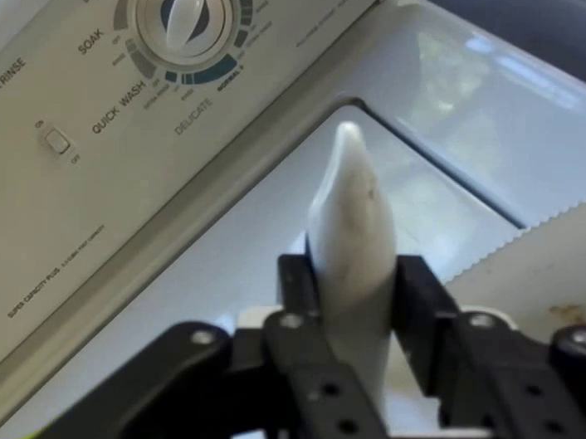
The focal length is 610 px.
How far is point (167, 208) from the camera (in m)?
0.459
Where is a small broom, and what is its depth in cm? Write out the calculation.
Location: (354, 236)
Edge pixels: (314, 269), (395, 265)
Size in pixels = √((395 − 314)² + (269 − 265)²) = 81 px
Real size ≈ 2.1 cm
Distance = focal length × real size / size in pixels = 610 × 2.1 / 81 = 15.8 cm
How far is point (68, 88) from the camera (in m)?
0.407
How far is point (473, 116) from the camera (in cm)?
37.7
